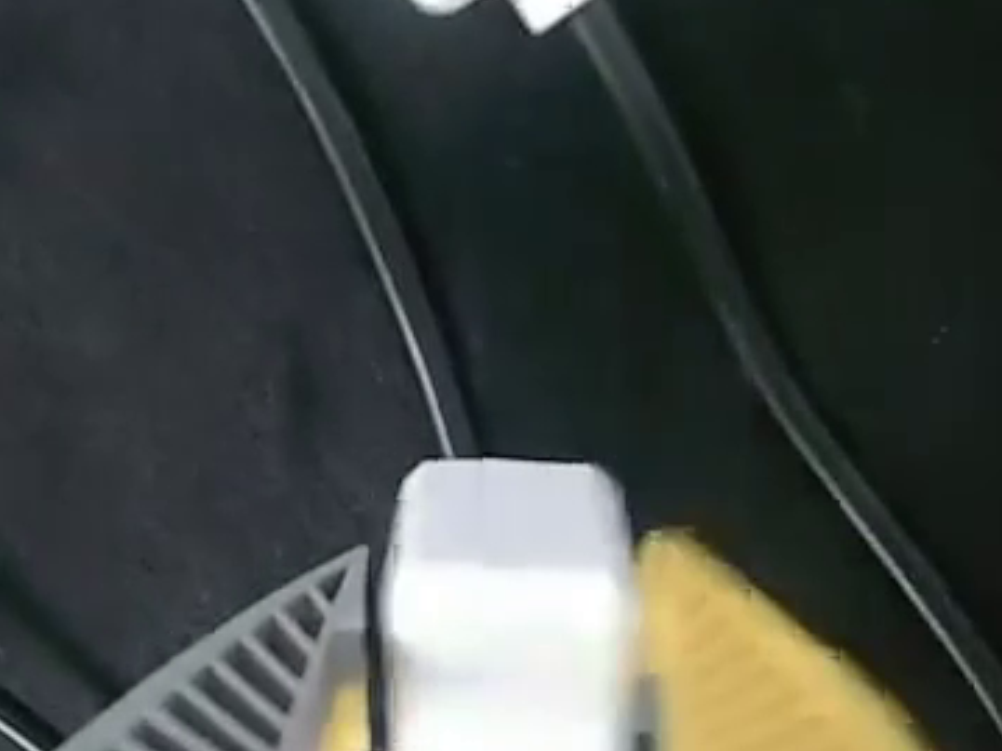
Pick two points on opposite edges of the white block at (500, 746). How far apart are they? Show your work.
Actual size ≈ 2.2 cm
Endpoints: (392, 746), (626, 746)
Apparent size = 626 - 392 = 234 px
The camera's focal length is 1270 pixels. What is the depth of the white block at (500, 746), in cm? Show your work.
Distance = focal length * actual size / apparent size = 1270 * 2.2 / 234 = 11.9 cm
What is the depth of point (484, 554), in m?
0.115
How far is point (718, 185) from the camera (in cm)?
15.0
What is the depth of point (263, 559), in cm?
16.6
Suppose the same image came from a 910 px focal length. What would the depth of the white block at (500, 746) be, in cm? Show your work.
Distance = focal length * actual size / apparent size = 910 * 2.2 / 234 = 8.6 cm
